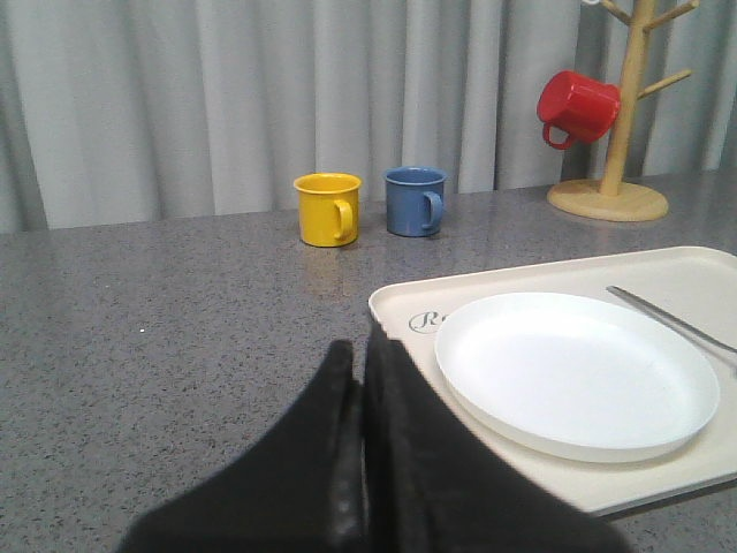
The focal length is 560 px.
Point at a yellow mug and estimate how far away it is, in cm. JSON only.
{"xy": [328, 195], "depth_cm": 61.7}
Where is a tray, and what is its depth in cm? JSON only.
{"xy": [689, 281], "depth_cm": 54.9}
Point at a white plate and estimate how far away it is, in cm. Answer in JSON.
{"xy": [574, 377], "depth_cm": 40.3}
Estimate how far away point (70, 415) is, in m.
0.377
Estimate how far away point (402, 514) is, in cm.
7.1
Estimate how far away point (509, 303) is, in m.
0.478
